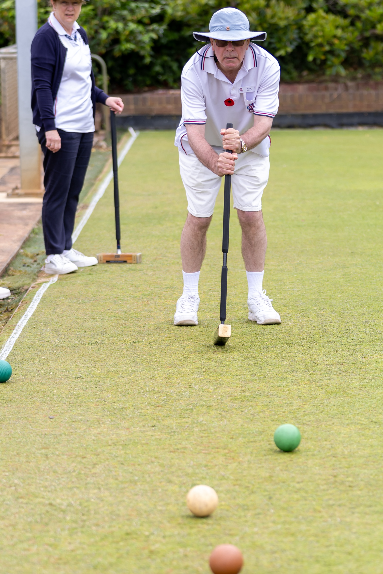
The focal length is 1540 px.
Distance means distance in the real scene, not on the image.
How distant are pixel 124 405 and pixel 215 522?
5.87ft

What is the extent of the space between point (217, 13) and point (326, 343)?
173cm

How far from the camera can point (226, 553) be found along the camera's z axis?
3.97m

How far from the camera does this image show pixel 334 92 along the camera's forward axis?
2980 centimetres

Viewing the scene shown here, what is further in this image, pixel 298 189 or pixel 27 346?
pixel 298 189

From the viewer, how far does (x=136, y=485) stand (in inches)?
197

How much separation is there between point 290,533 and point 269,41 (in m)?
26.0

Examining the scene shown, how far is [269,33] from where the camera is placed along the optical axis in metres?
29.9

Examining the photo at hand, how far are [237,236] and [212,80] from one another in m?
4.93

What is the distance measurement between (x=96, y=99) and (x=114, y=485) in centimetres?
632

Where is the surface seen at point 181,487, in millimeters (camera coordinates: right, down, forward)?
(-31, 647, 4966)

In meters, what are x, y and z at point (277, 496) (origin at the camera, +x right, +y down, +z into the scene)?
(0.27, 0.66, 4.83)

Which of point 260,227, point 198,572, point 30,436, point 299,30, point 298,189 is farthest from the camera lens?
point 299,30

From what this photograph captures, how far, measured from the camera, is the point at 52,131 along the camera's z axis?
10105mm

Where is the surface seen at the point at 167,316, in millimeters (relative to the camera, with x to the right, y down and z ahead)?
(-134, 168, 8727)

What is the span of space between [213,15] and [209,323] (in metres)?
1.79

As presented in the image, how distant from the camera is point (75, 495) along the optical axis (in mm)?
4905

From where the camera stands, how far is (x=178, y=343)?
782 cm

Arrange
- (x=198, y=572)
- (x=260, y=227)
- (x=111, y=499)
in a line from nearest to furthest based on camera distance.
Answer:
(x=198, y=572) → (x=111, y=499) → (x=260, y=227)

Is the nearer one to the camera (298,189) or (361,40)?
(298,189)

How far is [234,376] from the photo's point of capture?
6886 millimetres

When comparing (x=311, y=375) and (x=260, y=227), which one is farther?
(x=260, y=227)

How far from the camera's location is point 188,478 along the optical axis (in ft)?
16.7
